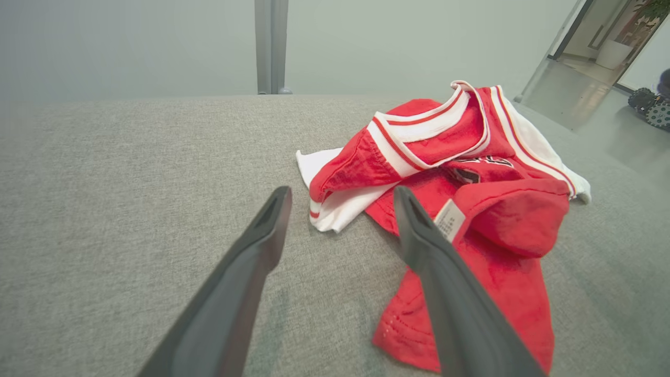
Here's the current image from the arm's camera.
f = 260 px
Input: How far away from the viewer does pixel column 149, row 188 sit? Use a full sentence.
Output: The z-distance from the camera to pixel column 149, row 188 is 18.1 centimetres.
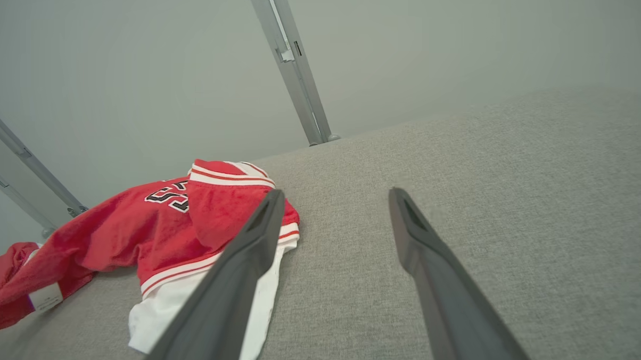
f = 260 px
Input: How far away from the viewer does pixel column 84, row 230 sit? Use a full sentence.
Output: The z-distance from the camera to pixel column 84, row 230 is 29.9 centimetres.
